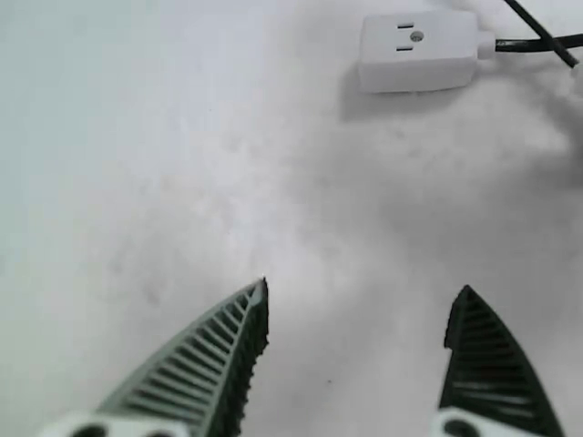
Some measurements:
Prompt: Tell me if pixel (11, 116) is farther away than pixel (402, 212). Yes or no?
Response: Yes

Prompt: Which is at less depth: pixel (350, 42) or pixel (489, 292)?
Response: Pixel (489, 292)

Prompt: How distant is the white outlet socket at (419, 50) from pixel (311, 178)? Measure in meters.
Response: ~0.071 metres

